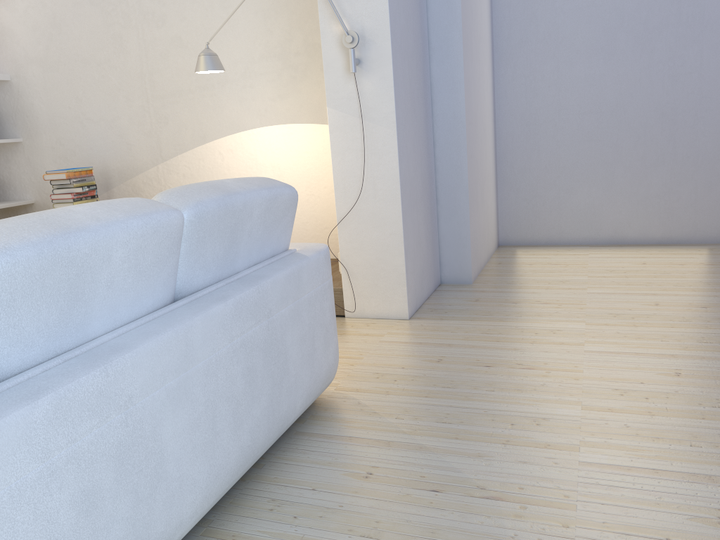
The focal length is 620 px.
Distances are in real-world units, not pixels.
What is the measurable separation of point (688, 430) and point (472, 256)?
1.98 meters

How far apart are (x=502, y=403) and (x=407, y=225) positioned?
1.22 m

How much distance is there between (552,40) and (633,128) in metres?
0.83

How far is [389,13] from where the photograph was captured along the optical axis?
287 cm

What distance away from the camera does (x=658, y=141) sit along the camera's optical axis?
169 inches

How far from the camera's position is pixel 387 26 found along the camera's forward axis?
9.43 feet

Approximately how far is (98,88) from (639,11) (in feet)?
12.2

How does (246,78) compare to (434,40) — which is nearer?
(434,40)

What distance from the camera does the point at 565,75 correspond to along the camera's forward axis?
14.4 feet

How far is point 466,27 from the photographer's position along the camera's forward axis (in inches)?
141

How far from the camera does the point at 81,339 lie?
4.32 ft

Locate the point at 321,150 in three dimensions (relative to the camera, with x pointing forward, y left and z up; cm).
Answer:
(389, 24, 75)

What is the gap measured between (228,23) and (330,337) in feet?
8.38

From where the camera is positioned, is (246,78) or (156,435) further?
(246,78)

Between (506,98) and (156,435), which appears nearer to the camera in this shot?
(156,435)

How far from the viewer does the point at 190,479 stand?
1461 mm

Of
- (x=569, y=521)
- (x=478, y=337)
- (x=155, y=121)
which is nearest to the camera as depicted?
(x=569, y=521)

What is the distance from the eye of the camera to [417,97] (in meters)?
3.31

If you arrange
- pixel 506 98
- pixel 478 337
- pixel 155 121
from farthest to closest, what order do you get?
pixel 506 98, pixel 155 121, pixel 478 337

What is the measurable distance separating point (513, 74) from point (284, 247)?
9.93ft

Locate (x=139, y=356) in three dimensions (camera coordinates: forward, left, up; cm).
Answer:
(130, 46, -18)

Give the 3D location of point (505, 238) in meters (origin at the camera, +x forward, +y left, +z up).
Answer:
(4.81, -1.13, 0.24)

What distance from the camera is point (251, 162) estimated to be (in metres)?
4.08
